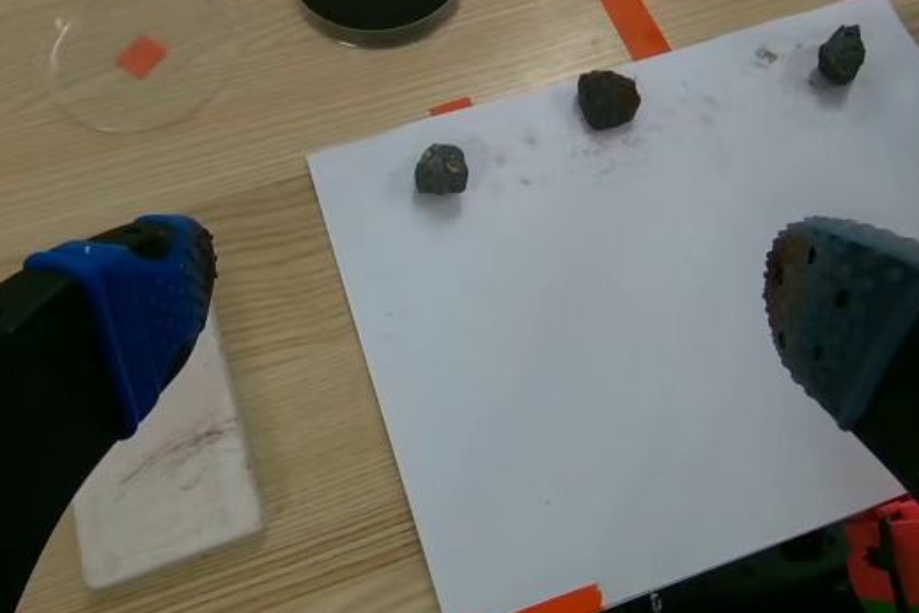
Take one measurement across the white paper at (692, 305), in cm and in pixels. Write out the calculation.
Physical span: about 18.4 cm
Edges: (636, 117), (765, 546)
Span in pixels = sqrt((765 - 636)^2 + (546 - 117)^2) = 448 px
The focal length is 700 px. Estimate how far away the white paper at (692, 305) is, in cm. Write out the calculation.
Depth = focal length * physical span / span in pixels = 700 * 18.4 / 448 = 28.7 cm
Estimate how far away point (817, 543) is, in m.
0.246
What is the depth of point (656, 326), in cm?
28.0
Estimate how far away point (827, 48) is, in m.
0.318
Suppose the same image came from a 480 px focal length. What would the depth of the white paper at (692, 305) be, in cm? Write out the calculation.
Depth = focal length * physical span / span in pixels = 480 * 18.4 / 448 = 19.7 cm
